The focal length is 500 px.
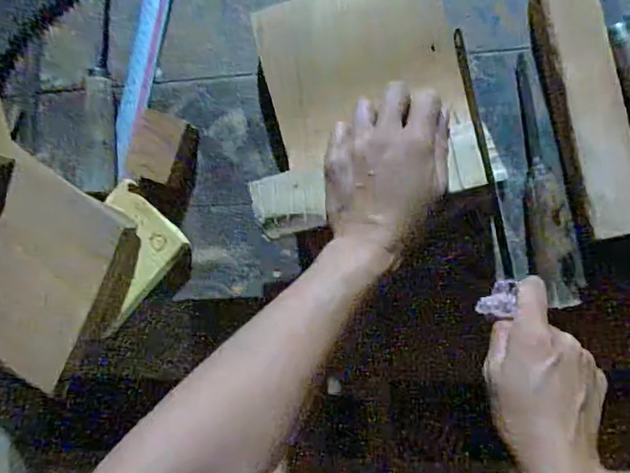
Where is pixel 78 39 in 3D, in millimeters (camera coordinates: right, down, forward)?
(-240, -200, 506)

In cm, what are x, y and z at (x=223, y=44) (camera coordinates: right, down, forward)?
(-9.0, -18.9, 49.3)

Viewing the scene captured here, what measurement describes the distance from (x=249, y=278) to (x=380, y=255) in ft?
0.589

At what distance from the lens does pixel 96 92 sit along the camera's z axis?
0.490 m

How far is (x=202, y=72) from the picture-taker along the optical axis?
19.41 inches

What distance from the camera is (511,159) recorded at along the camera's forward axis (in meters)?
0.446

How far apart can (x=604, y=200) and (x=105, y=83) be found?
46.2 cm

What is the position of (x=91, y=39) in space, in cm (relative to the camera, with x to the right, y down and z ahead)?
(-22.7, -19.9, 50.4)

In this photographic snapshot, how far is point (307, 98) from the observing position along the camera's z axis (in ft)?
1.435

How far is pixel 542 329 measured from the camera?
340 millimetres

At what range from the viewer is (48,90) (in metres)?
0.499

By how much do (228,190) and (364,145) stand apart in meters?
0.168

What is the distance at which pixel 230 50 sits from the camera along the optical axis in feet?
1.615

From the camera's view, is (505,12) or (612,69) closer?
(612,69)

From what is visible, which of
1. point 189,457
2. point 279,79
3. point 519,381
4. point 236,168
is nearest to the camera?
point 189,457

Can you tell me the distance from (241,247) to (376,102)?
0.192 metres

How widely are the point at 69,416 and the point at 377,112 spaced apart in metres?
0.365

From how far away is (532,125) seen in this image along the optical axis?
444 mm

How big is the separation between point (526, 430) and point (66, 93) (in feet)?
1.639

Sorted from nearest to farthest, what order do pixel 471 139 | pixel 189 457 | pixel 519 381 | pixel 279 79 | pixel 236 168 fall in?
1. pixel 189 457
2. pixel 519 381
3. pixel 471 139
4. pixel 279 79
5. pixel 236 168

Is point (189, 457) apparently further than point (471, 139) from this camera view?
No

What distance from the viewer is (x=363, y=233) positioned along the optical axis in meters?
0.352

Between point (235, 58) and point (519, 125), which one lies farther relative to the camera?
point (235, 58)
